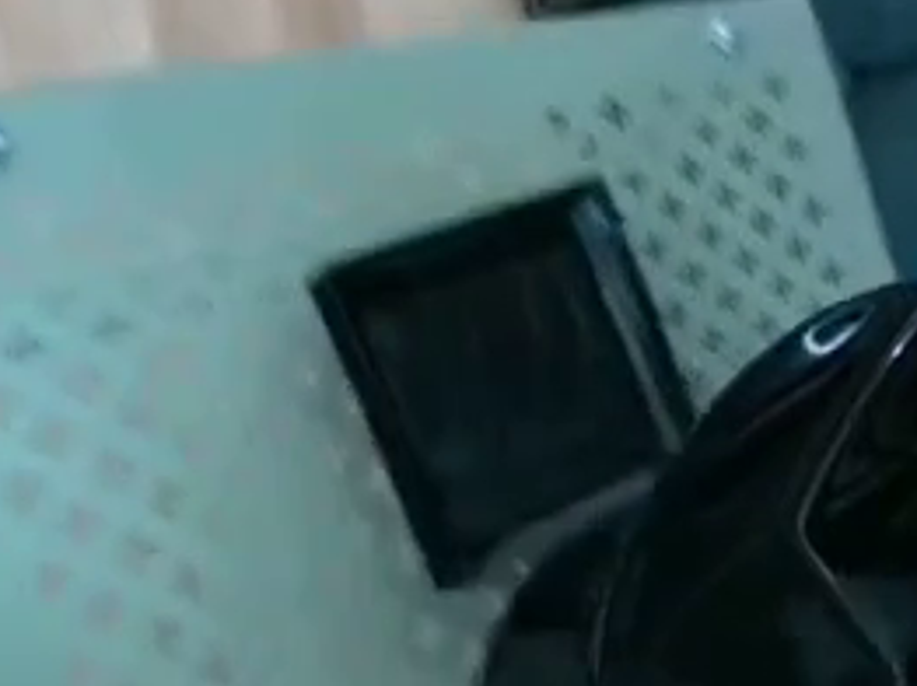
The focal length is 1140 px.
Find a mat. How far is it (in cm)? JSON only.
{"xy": [138, 554], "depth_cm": 20.1}
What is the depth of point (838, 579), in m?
0.127
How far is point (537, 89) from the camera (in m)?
0.248
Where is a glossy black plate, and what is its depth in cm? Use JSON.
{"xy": [873, 677], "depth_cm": 12.7}
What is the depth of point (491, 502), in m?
0.212
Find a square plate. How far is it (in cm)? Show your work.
Position in the image: (505, 379)
Endpoints: (452, 226), (571, 503)
Span in pixels = sqrt((571 - 452)^2 + (503 - 226)^2) = 301 px
Actual span: about 5.7 cm
Distance = focal length * actual span / span in pixels = 1140 * 5.7 / 301 = 21.6 cm
